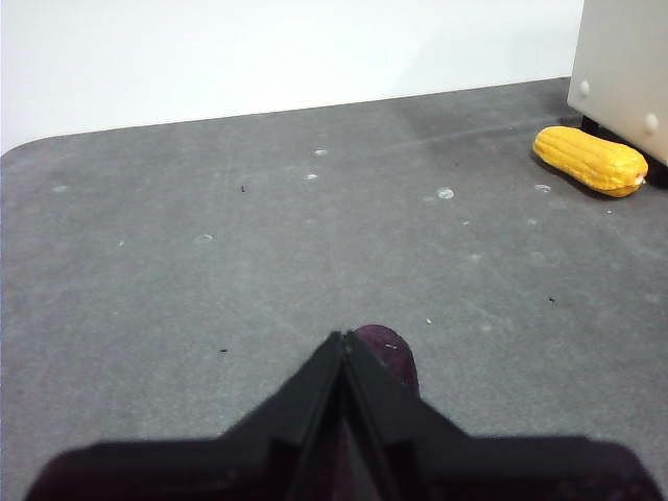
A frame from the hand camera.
camera range to the yellow bumpy corn cob located at (611, 167) = 40.6 cm
the yellow bumpy corn cob located at (611, 167) horizontal side vs hand = right
